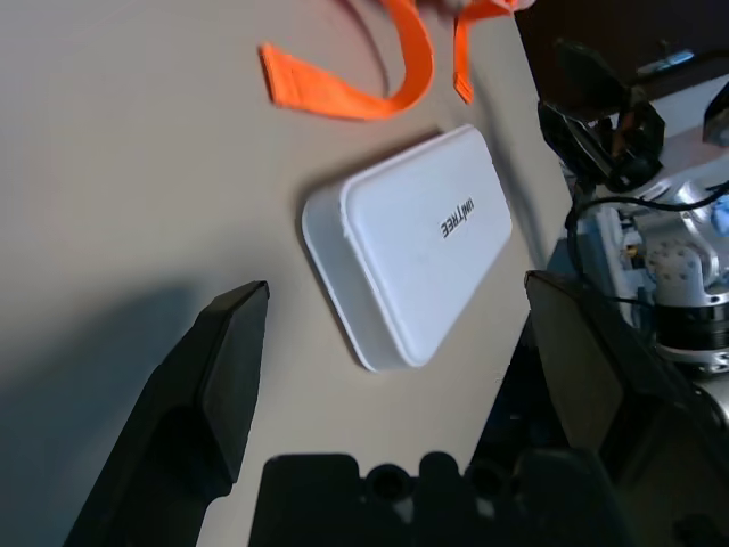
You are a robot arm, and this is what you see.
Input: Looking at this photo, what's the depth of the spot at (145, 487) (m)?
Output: 0.068m
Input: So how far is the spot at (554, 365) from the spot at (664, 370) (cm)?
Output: 2.8cm
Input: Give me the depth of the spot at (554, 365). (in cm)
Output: 10.3cm
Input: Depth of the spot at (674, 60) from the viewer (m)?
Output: 1.750m
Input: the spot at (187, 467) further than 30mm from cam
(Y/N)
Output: Y
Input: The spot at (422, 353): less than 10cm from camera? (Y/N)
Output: N
